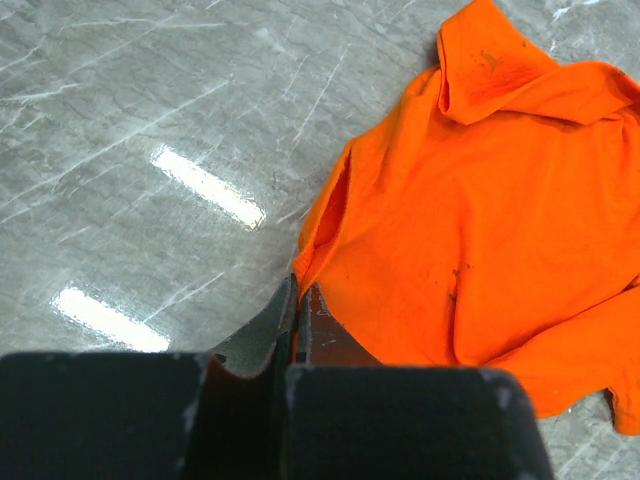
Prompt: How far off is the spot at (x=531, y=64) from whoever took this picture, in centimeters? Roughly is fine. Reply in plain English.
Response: The z-distance from the camera to the spot at (x=531, y=64) is 29 centimeters.

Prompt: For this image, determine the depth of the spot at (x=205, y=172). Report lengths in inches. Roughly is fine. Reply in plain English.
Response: The spot at (x=205, y=172) has a depth from the camera of 10 inches.

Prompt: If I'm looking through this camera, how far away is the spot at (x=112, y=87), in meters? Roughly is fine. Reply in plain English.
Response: Seen from the camera, the spot at (x=112, y=87) lies at a depth of 0.25 meters.

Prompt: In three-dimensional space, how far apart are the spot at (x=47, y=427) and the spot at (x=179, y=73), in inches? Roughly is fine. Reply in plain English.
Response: From the spot at (x=47, y=427) to the spot at (x=179, y=73) it is 11 inches.

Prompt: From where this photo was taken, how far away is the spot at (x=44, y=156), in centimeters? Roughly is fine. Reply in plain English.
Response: Along the camera's viewing axis, the spot at (x=44, y=156) is 24 centimeters out.

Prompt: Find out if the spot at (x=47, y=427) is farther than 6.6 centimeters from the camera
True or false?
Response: false

